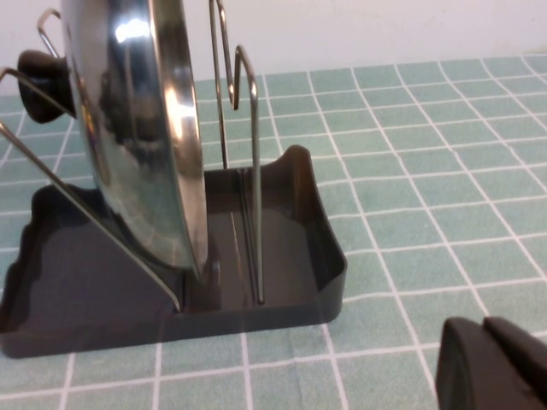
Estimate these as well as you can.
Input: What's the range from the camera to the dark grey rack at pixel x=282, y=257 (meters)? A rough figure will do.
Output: 0.38
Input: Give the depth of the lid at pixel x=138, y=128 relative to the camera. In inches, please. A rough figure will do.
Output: 8
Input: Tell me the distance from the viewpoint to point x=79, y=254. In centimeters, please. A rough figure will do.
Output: 38
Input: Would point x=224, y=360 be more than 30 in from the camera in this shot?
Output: nope
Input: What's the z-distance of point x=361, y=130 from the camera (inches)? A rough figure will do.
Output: 21
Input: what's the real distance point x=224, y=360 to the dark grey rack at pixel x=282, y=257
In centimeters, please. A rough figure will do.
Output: 10
